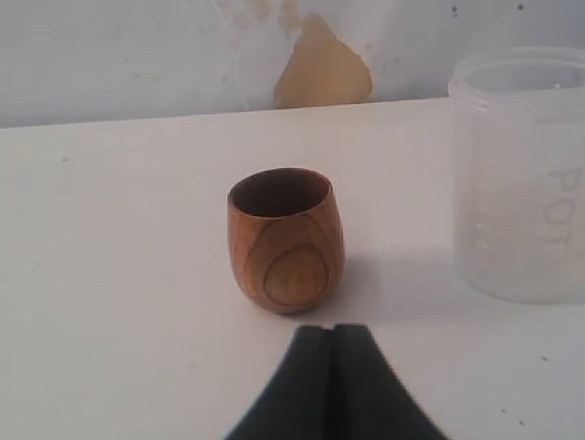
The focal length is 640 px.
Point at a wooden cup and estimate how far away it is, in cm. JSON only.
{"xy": [284, 218], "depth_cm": 36.9}
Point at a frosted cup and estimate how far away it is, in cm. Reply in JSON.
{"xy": [534, 107], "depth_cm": 34.9}
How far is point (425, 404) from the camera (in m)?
0.339
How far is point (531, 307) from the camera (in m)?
0.399
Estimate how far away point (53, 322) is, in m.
0.419
